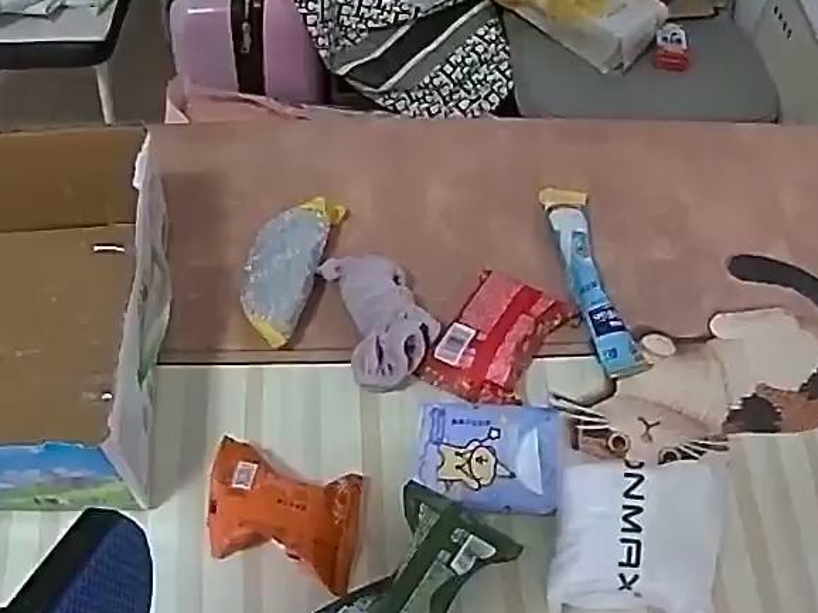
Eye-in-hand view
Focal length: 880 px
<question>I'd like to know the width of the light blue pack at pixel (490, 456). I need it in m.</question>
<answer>0.099 m</answer>
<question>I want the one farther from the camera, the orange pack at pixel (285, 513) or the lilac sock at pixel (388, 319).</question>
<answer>the lilac sock</answer>
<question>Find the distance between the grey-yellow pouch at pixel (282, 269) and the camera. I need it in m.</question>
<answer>0.667 m</answer>
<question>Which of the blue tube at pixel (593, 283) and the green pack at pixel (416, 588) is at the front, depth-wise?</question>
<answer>the green pack</answer>
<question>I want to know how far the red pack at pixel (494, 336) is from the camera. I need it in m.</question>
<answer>0.659 m</answer>
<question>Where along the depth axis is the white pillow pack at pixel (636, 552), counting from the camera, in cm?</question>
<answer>54.4 cm</answer>
